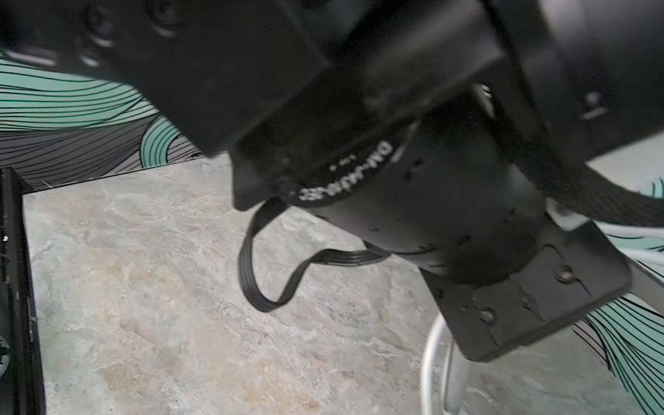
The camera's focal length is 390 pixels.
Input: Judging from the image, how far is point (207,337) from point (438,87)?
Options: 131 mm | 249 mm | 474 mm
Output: 474 mm
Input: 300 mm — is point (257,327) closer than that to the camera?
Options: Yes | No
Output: No
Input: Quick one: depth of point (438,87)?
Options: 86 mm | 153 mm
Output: 86 mm
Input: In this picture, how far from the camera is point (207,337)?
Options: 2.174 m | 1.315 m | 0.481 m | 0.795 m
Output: 0.481 m
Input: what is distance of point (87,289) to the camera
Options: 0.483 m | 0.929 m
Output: 0.483 m
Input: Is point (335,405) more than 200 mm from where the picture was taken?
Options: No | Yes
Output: Yes
